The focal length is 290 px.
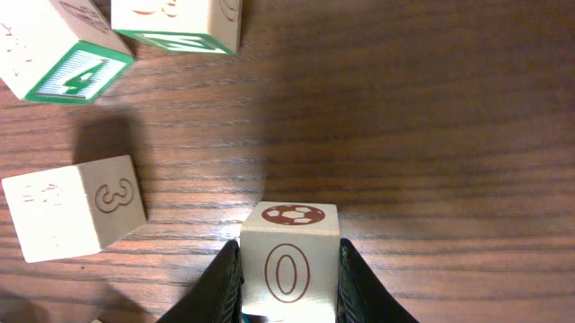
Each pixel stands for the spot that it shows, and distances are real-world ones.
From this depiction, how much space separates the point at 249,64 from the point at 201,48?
0.059ft

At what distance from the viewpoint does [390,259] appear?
113mm

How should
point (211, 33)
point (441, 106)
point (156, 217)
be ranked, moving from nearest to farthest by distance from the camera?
1. point (211, 33)
2. point (441, 106)
3. point (156, 217)

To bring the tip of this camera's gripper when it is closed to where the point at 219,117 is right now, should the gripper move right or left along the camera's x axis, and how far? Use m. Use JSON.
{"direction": "left", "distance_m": 0.025}

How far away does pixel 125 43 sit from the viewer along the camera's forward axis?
4.51 inches

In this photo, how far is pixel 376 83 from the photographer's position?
10.5 cm

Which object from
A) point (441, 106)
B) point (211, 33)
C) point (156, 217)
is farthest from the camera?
point (156, 217)

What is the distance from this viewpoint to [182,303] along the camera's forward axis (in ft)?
0.202

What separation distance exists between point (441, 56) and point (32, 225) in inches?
5.97

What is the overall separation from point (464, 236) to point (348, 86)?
7.1 centimetres

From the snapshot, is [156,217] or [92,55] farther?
[156,217]

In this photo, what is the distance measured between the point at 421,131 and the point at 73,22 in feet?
0.402

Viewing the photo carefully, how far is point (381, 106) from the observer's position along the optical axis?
0.348ft

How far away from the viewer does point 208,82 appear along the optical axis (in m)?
0.112

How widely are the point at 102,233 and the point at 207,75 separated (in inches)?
2.65

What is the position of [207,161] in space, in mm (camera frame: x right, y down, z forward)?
(-31, 1, 117)

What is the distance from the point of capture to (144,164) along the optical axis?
0.396ft

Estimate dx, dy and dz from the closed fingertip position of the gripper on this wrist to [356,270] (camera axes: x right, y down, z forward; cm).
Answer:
(1.8, -0.7, -2.1)

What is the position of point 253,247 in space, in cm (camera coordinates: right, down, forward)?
(-0.9, 2.6, 8.7)

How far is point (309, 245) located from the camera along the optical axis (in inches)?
3.37

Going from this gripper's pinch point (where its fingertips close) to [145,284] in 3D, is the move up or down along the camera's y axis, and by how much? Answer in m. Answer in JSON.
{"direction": "down", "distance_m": 0.021}

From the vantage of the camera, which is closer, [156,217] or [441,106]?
[441,106]

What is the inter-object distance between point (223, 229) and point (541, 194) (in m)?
0.119

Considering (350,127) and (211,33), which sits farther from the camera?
(350,127)

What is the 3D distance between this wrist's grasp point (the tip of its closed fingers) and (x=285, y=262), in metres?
0.009

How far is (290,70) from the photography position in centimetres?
10.8

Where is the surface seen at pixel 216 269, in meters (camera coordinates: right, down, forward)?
(-0.018, 0.029, 0.076)
